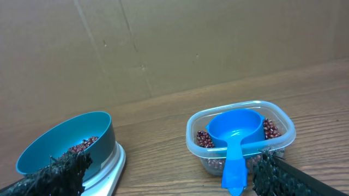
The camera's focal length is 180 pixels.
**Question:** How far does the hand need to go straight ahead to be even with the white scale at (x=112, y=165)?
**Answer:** Roughly 17.5 cm ahead of the tips.

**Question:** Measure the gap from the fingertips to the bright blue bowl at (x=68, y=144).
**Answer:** I estimate 38.7 cm.

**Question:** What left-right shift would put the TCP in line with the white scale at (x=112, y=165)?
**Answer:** About 11.6 cm left, I think.

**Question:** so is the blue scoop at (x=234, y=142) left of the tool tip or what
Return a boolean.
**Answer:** false

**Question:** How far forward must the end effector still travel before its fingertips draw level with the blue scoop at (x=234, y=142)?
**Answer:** Something like 12.3 cm.

